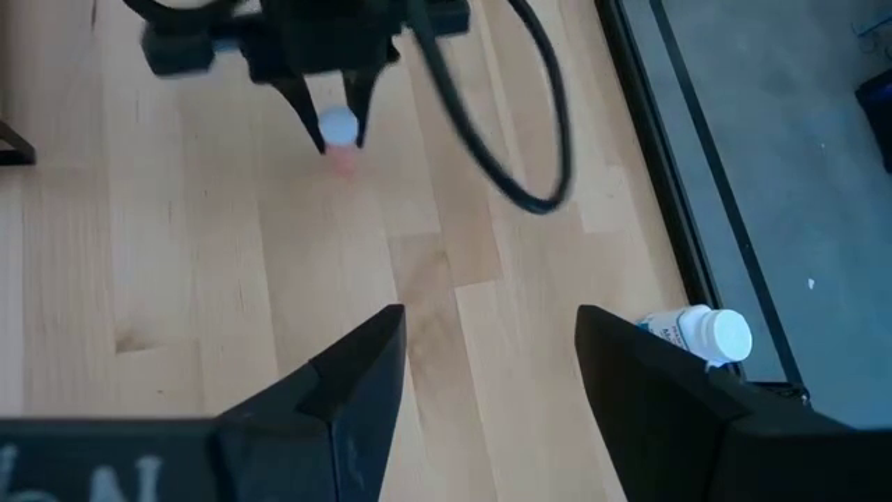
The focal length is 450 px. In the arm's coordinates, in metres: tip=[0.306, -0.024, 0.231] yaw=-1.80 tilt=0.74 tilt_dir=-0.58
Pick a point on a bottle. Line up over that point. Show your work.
Bottle: at (337, 134)
Where the gripper would land: (361, 374)
Offset right in the picture ≈ -0.035 m
Offset up in the picture ≈ 0.150 m
Picture right, in the arm's axes = (cos(yaw), sin(yaw)) = (cos(-1.80), sin(-1.80)) = (-0.227, -0.974)
Picture up, in the arm's axes = (-sin(yaw), cos(yaw)) = (0.974, -0.227)
Move = offset right * picture right + offset up * picture up = -0.035 * (-0.227, -0.974) + 0.150 * (0.974, -0.227) = (0.154, 0.000) m
Goal = tip + move = (0.306, -0.024) + (0.154, 0.000) = (0.460, -0.024) m
Distance to move = sqrt(0.154^2 + 0.000^2) = 0.154 m
Lined up before the move (within 0.02 m)? 0.154 >= 0.02, so no
